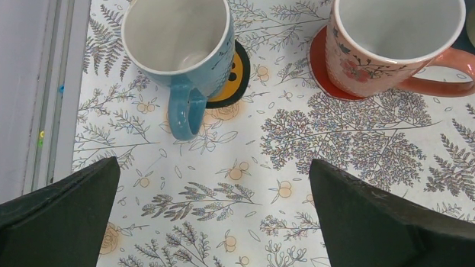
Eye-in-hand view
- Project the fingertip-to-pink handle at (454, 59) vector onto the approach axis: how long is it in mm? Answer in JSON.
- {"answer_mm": 96}
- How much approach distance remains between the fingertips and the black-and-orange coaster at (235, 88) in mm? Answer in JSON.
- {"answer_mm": 158}
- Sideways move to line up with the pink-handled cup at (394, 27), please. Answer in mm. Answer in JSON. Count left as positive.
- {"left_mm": -149}
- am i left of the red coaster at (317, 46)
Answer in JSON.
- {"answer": true}
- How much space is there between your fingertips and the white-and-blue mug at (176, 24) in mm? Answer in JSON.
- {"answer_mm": 184}
